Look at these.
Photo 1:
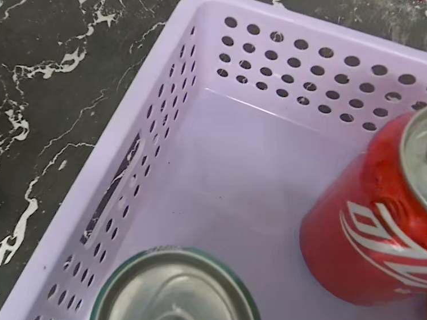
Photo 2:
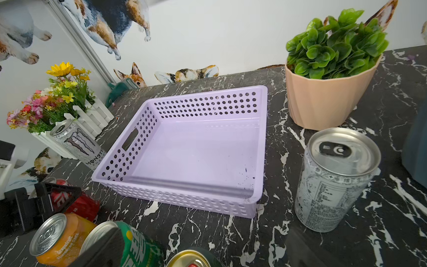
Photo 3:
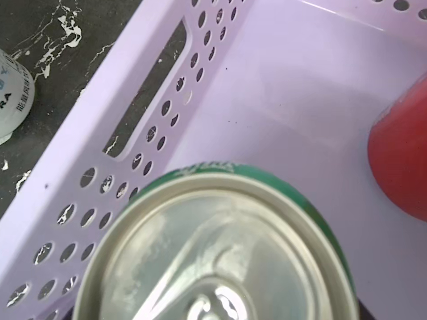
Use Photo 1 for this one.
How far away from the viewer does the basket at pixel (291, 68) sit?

~0.268 metres.

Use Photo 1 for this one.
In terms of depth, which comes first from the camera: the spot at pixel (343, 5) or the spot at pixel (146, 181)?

The spot at pixel (146, 181).

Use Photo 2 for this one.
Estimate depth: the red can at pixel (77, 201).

~0.325 metres.

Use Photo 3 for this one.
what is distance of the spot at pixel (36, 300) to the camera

~0.129 metres.

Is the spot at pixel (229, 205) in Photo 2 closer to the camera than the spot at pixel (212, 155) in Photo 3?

No.

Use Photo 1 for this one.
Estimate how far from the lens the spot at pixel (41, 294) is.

~0.164 metres.

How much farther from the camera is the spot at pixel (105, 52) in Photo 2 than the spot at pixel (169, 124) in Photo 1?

0.484 metres.

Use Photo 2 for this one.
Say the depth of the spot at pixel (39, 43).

~0.584 metres.

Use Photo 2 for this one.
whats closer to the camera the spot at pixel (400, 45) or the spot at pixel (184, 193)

The spot at pixel (184, 193).

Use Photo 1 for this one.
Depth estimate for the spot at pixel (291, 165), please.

~0.287 metres.

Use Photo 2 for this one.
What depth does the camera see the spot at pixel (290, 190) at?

~0.295 metres.

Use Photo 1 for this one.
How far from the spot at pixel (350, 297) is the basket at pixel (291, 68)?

~0.135 metres.

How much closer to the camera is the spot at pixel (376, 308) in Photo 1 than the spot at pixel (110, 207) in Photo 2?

0.121 metres.

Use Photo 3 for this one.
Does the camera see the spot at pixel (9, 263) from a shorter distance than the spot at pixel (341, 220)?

Yes.

